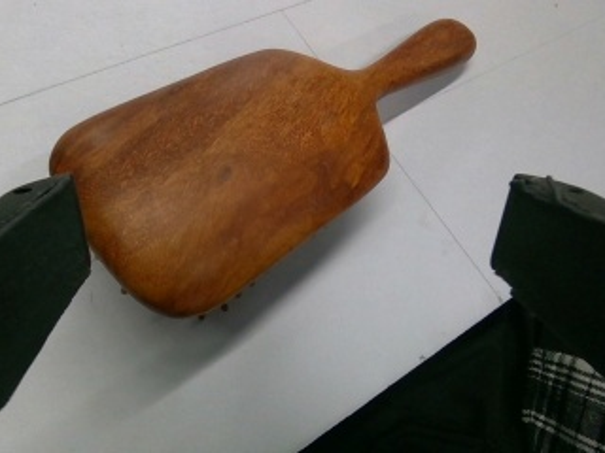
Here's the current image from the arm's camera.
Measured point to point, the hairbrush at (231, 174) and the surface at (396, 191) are 4.0 inches apart.
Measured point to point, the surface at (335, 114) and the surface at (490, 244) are 4.1 inches apart.
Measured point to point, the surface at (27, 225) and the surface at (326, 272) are 5.4 inches apart.
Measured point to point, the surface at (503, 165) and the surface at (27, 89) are 9.9 inches apart.
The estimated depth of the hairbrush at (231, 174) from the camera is 5.5 inches.
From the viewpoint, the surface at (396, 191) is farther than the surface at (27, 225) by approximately 5.8 inches.
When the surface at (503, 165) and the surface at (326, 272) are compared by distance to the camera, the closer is the surface at (326, 272).
